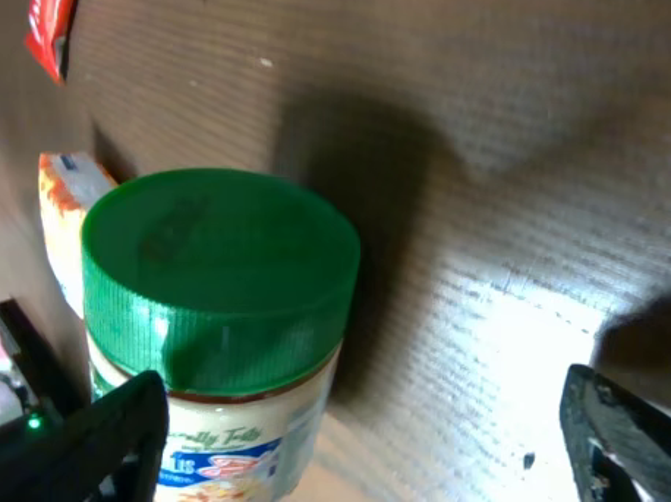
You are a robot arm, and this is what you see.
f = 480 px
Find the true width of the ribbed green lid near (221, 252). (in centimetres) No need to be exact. Approximately 6 centimetres
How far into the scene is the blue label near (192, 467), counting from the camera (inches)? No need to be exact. Approximately 4 inches
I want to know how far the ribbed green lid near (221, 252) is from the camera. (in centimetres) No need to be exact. Approximately 11 centimetres
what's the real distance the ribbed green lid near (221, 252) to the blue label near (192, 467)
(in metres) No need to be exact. Approximately 0.05 metres
